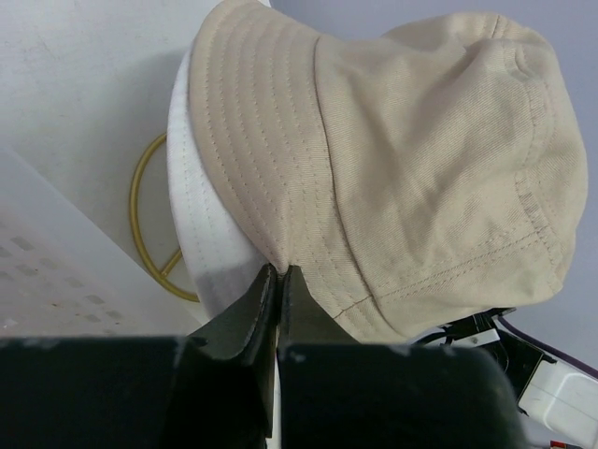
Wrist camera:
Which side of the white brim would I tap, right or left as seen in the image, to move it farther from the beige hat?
right
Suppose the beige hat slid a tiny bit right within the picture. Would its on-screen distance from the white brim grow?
yes
